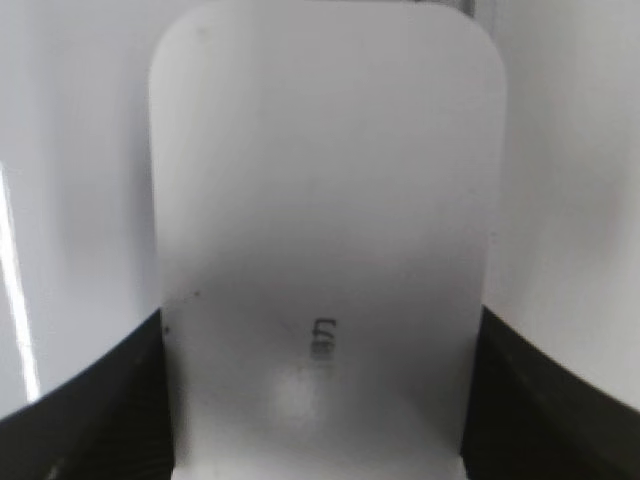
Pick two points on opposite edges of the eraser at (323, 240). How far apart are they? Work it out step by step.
Physical size ≈ 6.0 cm
Edges: (157, 240), (486, 240)
Size in pixels = 486 - 157 = 329 px
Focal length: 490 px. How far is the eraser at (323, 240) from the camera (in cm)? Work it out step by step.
Distance from the camera = focal length × physical size / size in pixels = 490 × 6.0 / 329 = 8.9 cm
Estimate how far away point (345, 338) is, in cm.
9.2
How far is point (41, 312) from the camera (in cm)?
14.0
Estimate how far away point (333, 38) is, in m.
0.081
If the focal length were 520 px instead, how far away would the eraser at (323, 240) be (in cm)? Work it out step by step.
Distance from the camera = focal length × physical size / size in pixels = 520 × 6.0 / 329 = 9.5 cm
